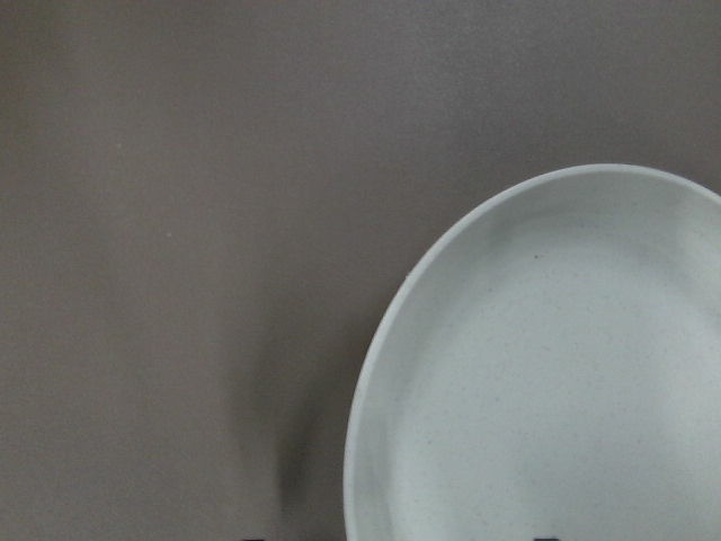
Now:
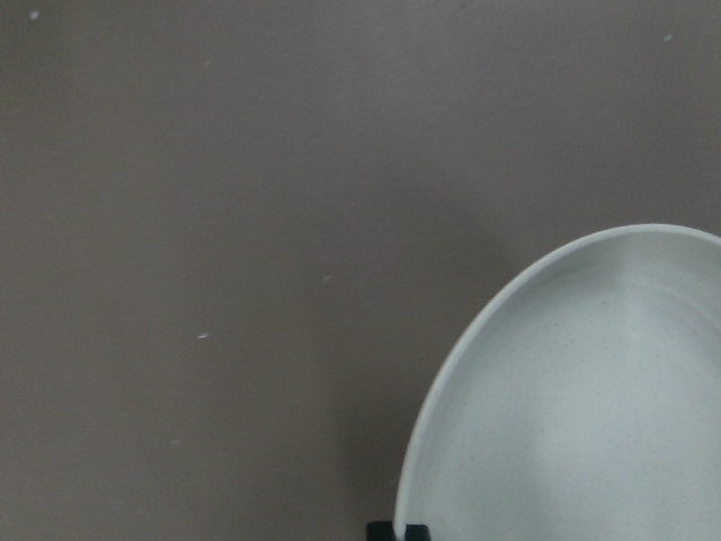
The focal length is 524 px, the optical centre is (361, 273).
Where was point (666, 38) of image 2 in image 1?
out of view
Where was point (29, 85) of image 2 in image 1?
[229, 20]
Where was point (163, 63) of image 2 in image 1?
out of view
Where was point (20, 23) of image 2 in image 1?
out of view
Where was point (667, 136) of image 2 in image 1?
out of view
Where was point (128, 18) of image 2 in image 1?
out of view
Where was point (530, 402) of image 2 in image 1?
out of view
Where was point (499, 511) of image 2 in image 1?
out of view
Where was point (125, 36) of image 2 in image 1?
out of view
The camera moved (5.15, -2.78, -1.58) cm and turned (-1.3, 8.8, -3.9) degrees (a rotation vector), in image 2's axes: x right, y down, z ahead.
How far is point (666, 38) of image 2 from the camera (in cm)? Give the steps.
In image 1: out of view, so can't triangulate
Depth ≈ 32.2 cm
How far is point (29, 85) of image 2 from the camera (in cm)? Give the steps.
In image 1: (229, 20)
Lens distortion: small
With the camera's turn undone = (229, 20) rotated by (1.3, -8.8, 3.9) degrees = (157, -20)
Shift in x = 157 - 29 = 128 px
Pixels from centre = 157 - 361 = -204 px
Depth = (focal length * move right - pixels from centre * move ahead) / shift = (524 * 5.15 - (-204) * (-1.58)) / 128 = (2698.6 - 322.32) / 128 = 2376.28 / 128 = 18.6 cm
